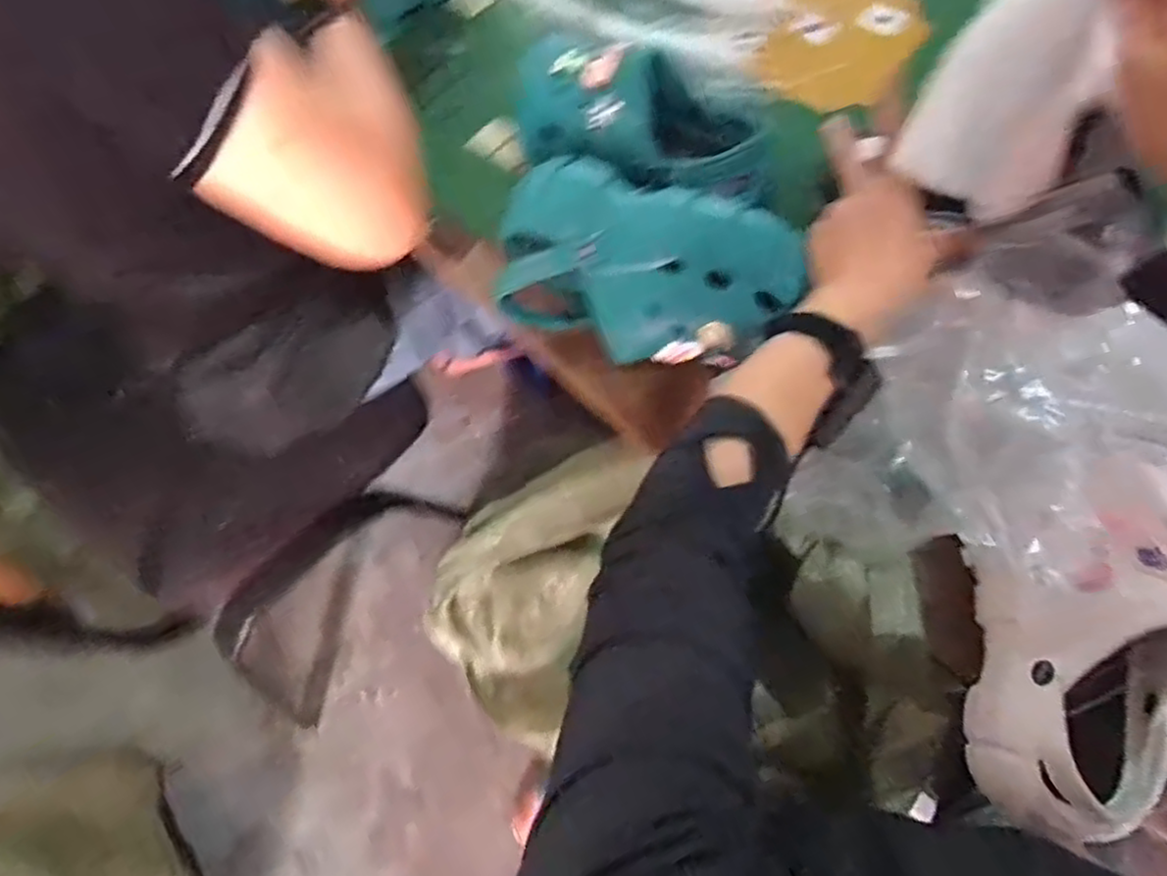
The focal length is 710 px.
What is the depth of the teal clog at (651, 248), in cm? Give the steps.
Endpoints: (505, 211), (801, 298)
True span ~ 23.6 cm
Span in pixels = sqrt((801 - 505)**2 + (298 - 211)**2) = 309 px
Depth = focal length * true span / span in pixels = 710 * 23.6 / 309 = 54.2 cm
